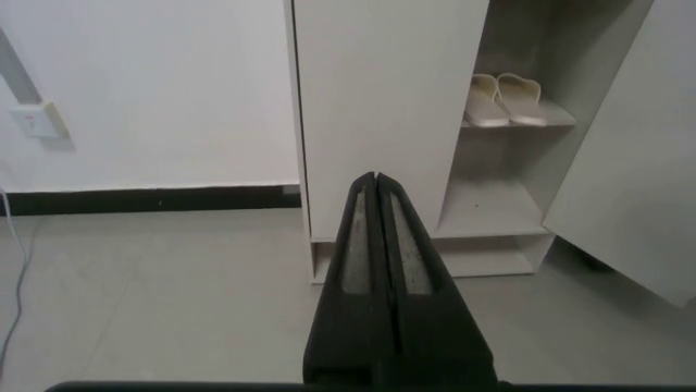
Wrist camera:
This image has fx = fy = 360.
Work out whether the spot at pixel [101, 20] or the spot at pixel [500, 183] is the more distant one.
The spot at pixel [500, 183]
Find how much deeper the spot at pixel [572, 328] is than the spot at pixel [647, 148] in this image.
Approx. 18.2 centimeters
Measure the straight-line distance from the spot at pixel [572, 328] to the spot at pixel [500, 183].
Approx. 31.2 centimeters
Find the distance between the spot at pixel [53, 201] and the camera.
Approx. 84.9 centimeters
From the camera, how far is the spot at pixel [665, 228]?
Approx. 51.5 centimeters
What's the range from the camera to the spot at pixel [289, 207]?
Approx. 89.0 centimeters
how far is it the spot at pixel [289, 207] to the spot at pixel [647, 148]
Approx. 69.4 centimeters
